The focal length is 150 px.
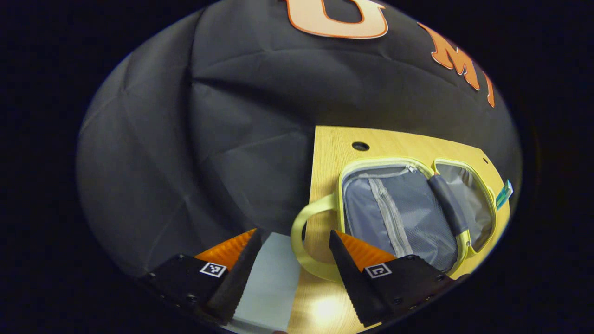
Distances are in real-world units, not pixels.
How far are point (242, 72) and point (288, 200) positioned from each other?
0.571 meters

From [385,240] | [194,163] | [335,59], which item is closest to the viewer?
[385,240]

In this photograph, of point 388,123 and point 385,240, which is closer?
point 385,240

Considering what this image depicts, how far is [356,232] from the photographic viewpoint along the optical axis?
0.640 ft

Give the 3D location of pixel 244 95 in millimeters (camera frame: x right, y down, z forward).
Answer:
(-163, -264, 391)

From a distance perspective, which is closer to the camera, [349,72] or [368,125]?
[349,72]

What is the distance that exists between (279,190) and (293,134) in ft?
0.838

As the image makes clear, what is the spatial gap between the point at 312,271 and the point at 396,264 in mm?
124

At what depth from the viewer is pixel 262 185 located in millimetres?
558

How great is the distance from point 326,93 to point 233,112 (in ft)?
0.987

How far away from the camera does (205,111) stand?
368 millimetres

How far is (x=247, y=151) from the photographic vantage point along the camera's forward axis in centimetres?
47.8

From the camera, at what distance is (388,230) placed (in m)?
0.188

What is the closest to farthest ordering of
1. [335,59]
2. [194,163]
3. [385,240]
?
[385,240] → [335,59] → [194,163]

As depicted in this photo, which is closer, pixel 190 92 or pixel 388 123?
pixel 190 92

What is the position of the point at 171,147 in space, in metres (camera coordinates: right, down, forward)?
(-0.381, -0.079, 0.332)

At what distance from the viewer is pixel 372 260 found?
0.256 feet

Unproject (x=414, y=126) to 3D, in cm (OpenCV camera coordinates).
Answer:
(46.9, -19.8, 43.0)

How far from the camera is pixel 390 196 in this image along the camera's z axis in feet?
0.791

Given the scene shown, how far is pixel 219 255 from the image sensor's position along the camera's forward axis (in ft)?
0.276

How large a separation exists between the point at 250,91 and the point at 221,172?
13.51 inches

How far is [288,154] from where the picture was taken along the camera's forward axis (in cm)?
51.4

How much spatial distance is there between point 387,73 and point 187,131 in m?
0.676
